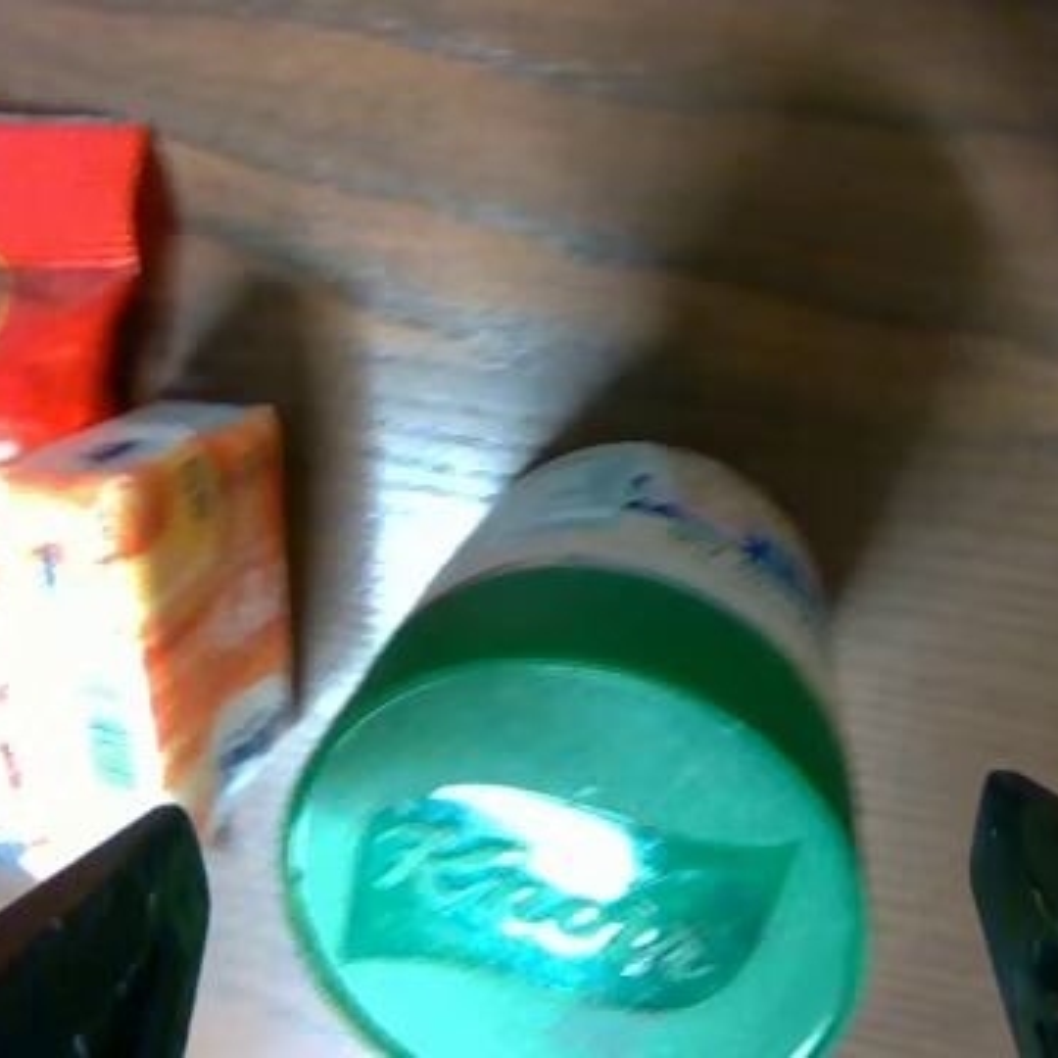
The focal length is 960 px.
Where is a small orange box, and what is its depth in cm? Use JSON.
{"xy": [133, 515], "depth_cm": 14.0}
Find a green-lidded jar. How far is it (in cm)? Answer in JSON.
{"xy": [577, 891], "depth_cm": 10.5}
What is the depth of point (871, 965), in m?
0.200
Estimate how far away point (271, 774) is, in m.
0.212
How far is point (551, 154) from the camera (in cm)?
15.8
